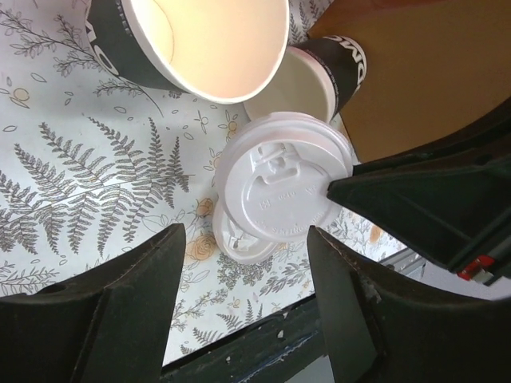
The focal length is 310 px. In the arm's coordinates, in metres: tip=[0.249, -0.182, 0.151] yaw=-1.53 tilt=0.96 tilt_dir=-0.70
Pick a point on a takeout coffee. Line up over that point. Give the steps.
Takeout coffee: pixel (213, 49)
Where the gripper would land: (129, 188)
Error right in the picture ≈ 0.022 m
Error up in the picture ≈ 0.092 m
Picture right, in the arm's axes = (cos(yaw), sin(yaw)) = (cos(-1.53), sin(-1.53)) = (0.041, -0.999)
Picture up, in the arm's axes = (-sin(yaw), cos(yaw)) = (0.999, 0.041)
Move = error right × picture right + error up × picture up = 0.022 × (0.041, -0.999) + 0.092 × (0.999, 0.041) = (0.093, -0.018) m
Goal = tip + move = (0.249, -0.182) + (0.093, -0.018) = (0.342, -0.200) m
Distance to move = √(0.093² + (-0.018)²) = 0.095 m
Already lined up (within 0.02 m)? 0.095 ≥ 0.02, so no
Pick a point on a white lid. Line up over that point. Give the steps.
White lid: pixel (279, 165)
Where the gripper would land: (129, 188)
Error right in the picture ≈ 0.042 m
Error up in the picture ≈ 0.026 m
Picture right, in the arm's axes = (cos(yaw), sin(yaw)) = (cos(-1.53), sin(-1.53)) = (0.041, -0.999)
Picture up, in the arm's axes = (-sin(yaw), cos(yaw)) = (0.999, 0.041)
Move = error right × picture right + error up × picture up = 0.042 × (0.041, -0.999) + 0.026 × (0.999, 0.041) = (0.028, -0.041) m
Goal = tip + move = (0.249, -0.182) + (0.028, -0.041) = (0.277, -0.223) m
Distance to move = √(0.028² + (-0.041)²) = 0.050 m
Already lined up (within 0.02 m)? 0.050 ≥ 0.02, so no
